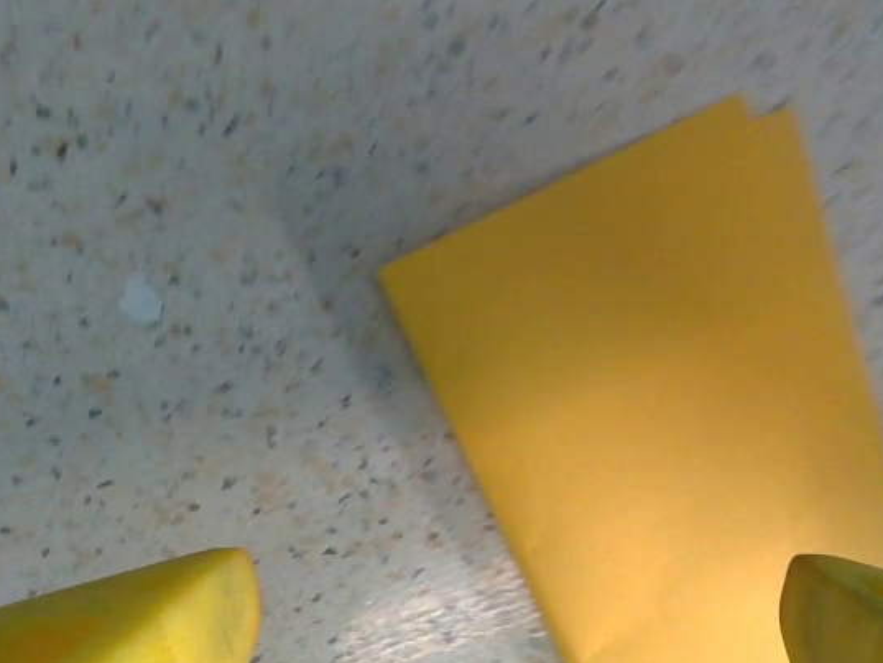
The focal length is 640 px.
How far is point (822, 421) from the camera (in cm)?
16.0
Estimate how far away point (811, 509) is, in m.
0.163
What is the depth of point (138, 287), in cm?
12.8
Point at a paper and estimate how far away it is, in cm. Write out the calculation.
Position in the image: (632, 338)
Opposite edges: (512, 545), (863, 377)
Apparent span = √((863 - 512)² + (545 - 377)²) = 389 px
Real span ≈ 9.8 cm
Depth = focal length · real span / apparent span = 640 · 9.8 / 389 = 16.1 cm
